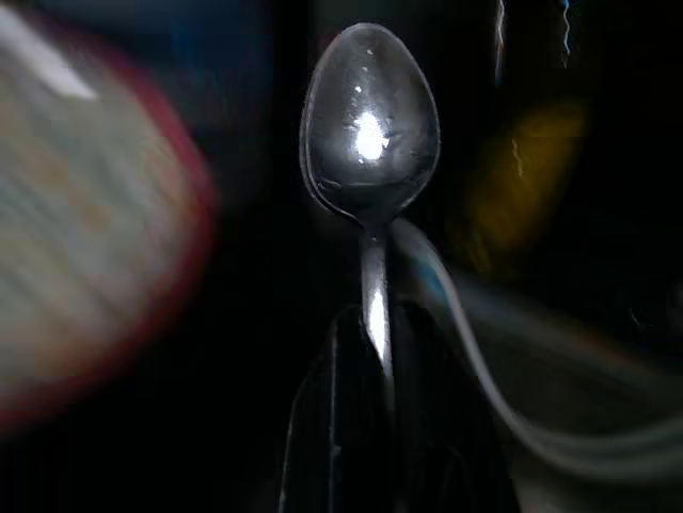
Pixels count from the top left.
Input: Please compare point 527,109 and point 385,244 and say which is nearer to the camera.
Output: point 385,244
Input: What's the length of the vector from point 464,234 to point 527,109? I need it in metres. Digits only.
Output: 0.126
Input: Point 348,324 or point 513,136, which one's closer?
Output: point 348,324
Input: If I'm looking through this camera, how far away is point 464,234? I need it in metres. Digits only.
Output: 0.431
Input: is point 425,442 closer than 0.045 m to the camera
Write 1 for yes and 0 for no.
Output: 0
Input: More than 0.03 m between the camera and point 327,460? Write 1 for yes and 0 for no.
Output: 1
